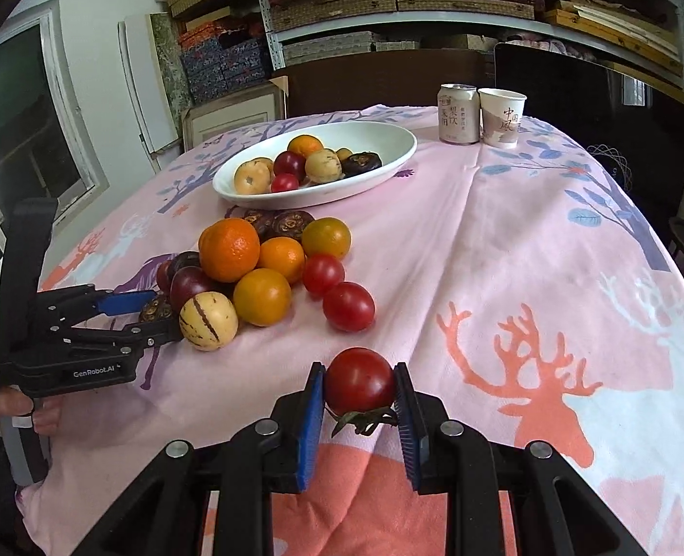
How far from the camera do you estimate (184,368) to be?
0.180m

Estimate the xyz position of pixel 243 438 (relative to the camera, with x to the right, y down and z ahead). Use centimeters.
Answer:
(-2.7, 4.3, 6.9)

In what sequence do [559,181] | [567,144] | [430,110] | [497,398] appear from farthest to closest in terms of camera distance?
[430,110] > [567,144] > [559,181] > [497,398]

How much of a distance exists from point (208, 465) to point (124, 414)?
0.515 feet

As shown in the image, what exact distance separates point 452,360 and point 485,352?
2.0cm

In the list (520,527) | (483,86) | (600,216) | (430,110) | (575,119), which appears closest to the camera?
(520,527)

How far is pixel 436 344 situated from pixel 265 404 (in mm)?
100

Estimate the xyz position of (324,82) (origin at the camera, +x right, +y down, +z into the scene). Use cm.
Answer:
(-8.6, -82.5, 106.8)

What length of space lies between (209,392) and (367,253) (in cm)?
15.3

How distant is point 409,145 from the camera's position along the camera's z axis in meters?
0.324

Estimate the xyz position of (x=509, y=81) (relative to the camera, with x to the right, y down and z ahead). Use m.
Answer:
(0.570, -0.709, 0.765)

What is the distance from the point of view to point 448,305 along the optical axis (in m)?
0.174

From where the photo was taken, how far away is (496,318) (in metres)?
0.163

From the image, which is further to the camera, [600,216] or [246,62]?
[246,62]

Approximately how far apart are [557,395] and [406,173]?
0.916 ft

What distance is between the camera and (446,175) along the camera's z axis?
12.36 inches

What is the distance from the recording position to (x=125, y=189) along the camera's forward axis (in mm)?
1145

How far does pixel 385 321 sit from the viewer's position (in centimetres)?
17.9

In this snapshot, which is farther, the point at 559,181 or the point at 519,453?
the point at 559,181

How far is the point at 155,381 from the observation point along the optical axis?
0.573 ft

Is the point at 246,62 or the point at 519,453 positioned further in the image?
the point at 246,62

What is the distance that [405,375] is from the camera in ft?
0.348

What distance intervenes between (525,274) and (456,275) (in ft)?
0.168
